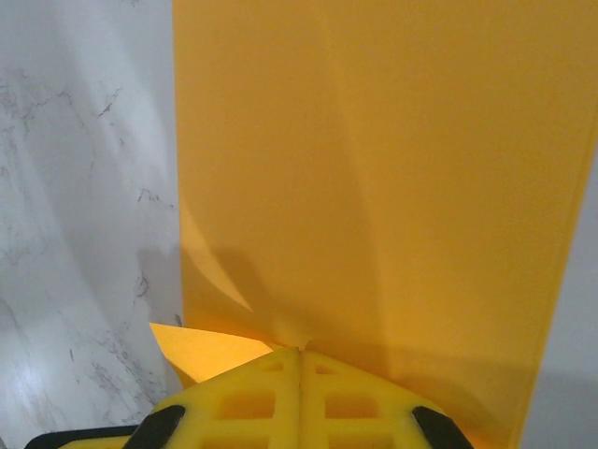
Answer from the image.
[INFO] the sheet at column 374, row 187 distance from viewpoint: 3 inches
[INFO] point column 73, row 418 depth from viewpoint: 9 inches
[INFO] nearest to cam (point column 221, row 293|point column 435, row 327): point column 435, row 327
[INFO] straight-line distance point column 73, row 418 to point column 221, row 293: 8 inches
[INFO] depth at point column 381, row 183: 3 inches
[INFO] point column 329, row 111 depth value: 3 inches
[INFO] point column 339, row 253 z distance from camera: 3 inches
